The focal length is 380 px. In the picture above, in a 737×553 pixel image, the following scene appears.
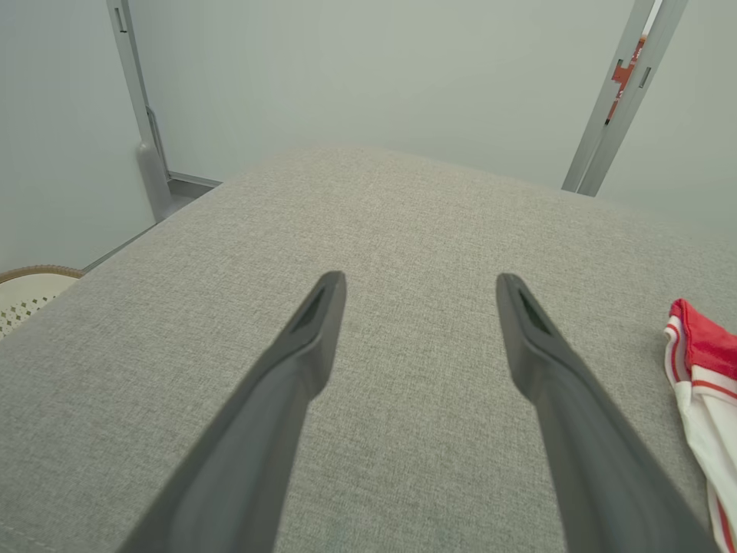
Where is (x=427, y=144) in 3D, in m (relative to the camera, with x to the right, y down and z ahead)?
(0.129, -0.288, 0.796)

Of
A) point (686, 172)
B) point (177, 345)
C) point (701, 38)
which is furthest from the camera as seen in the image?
point (686, 172)

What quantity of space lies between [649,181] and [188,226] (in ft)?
2.71

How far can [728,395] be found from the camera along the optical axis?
20.0 cm

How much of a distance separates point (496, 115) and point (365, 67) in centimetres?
28.2

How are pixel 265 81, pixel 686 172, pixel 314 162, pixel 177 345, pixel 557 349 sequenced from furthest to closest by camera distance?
pixel 265 81, pixel 686 172, pixel 314 162, pixel 177 345, pixel 557 349

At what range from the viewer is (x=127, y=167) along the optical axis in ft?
2.34

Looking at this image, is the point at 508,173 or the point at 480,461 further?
the point at 508,173

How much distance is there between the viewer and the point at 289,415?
7.3 cm

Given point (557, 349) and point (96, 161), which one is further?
point (96, 161)

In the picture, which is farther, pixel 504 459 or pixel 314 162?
pixel 314 162

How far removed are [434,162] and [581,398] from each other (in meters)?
0.46

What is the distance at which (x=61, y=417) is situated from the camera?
205 mm

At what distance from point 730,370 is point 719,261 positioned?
202 mm

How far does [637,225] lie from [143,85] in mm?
1039

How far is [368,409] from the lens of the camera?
212mm

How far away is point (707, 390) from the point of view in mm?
200

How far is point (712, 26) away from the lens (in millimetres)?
528

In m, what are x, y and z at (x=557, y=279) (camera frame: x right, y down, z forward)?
(0.155, 0.003, 0.293)

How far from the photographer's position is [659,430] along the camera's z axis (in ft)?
0.66

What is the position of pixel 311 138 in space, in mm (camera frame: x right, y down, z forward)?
(-129, -316, 867)

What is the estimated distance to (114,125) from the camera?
667 mm

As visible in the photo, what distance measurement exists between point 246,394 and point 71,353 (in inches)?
8.88
